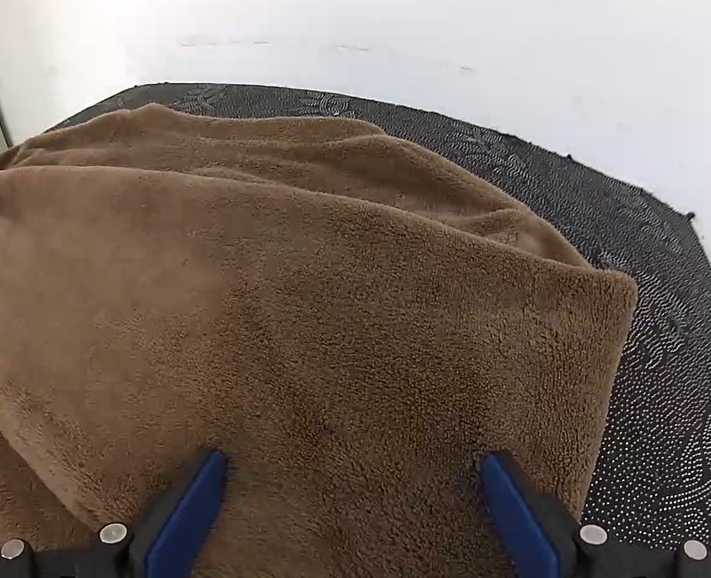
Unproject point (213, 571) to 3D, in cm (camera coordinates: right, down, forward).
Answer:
(-3.6, 6.9, 7.4)

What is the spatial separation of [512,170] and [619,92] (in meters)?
0.150

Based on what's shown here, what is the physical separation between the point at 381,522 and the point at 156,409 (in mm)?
74

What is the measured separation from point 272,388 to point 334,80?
383mm

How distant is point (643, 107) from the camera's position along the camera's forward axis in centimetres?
26.3

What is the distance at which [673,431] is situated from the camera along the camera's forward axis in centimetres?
12.8

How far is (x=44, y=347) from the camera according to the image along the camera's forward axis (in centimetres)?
11.4

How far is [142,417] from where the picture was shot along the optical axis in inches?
4.00

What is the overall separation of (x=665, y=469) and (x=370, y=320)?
0.474 feet

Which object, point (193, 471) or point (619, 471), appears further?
point (619, 471)

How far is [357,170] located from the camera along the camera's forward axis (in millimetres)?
215

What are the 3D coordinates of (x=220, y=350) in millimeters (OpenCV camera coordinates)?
(-43, 19, 120)

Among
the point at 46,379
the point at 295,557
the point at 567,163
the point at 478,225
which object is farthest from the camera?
the point at 567,163

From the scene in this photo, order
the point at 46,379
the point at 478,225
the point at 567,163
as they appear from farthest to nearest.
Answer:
the point at 567,163 > the point at 478,225 > the point at 46,379

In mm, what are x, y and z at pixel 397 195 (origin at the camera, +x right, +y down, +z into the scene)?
(22, -51, 206)

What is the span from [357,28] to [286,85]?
11.5 cm

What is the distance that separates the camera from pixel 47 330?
4.70 inches

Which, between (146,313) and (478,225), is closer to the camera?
(146,313)

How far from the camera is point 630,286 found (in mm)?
134

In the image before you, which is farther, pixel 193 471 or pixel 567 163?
pixel 567 163

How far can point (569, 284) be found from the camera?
5.39 inches

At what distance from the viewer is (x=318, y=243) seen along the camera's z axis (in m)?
0.148
